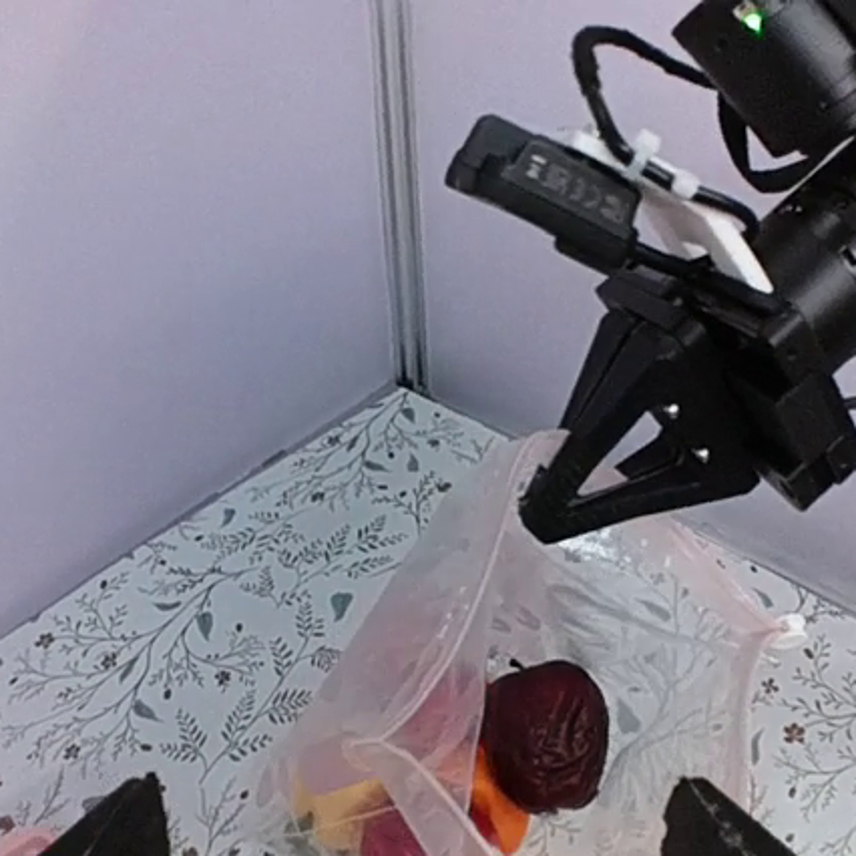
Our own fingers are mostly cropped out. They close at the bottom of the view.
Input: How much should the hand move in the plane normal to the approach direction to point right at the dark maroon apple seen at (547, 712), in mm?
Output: right 72 mm, then down 184 mm
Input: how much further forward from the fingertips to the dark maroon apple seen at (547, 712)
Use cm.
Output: 20.3 cm
